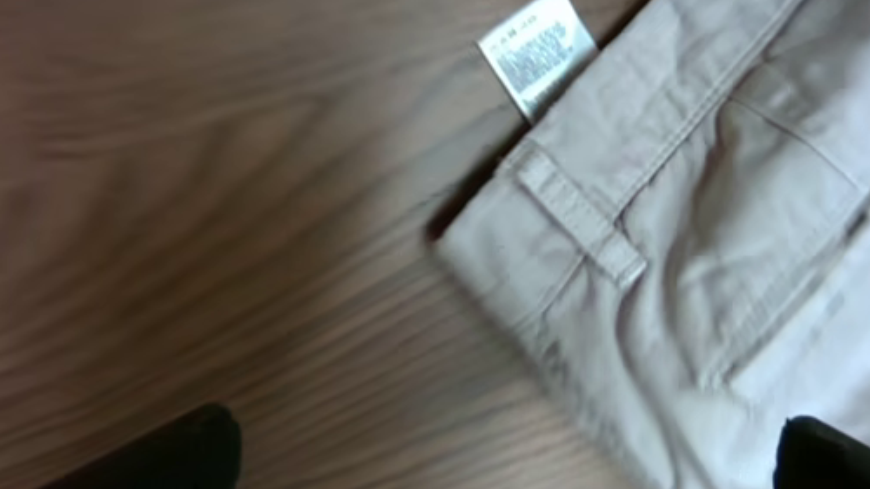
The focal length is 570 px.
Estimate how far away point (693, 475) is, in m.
0.22
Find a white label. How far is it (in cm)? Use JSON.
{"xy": [536, 49], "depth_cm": 20.3}
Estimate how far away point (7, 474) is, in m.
0.18
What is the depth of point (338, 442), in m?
0.20
